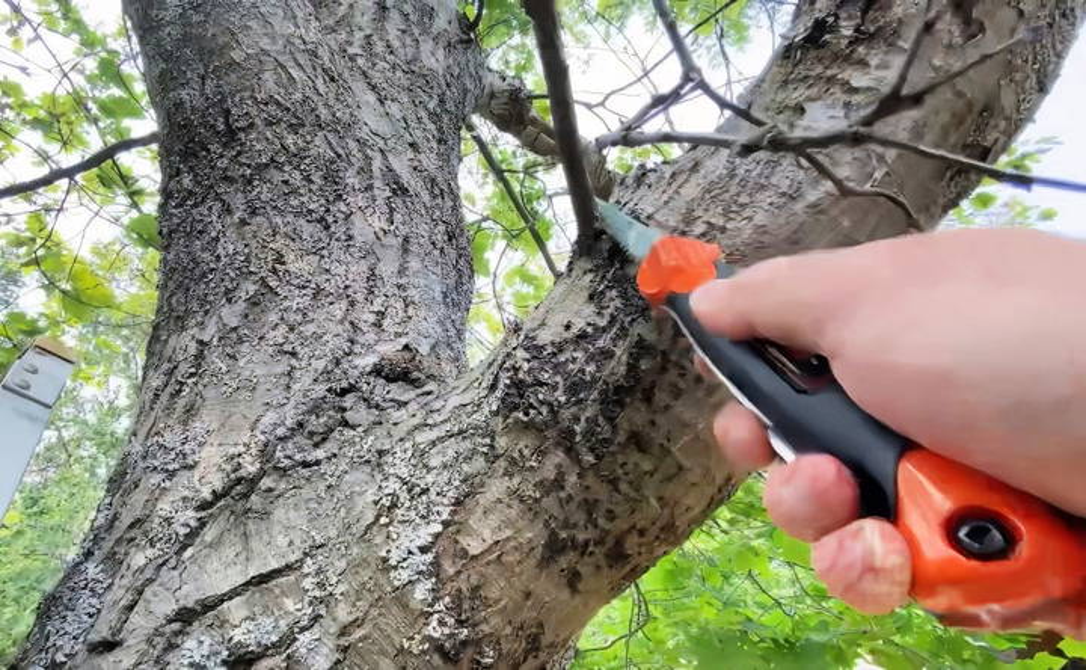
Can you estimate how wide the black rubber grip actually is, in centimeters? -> The estimated width of the black rubber grip is 2.5 cm.
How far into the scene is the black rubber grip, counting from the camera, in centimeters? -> From where the picture was taken, the black rubber grip is about 30.4 cm away.
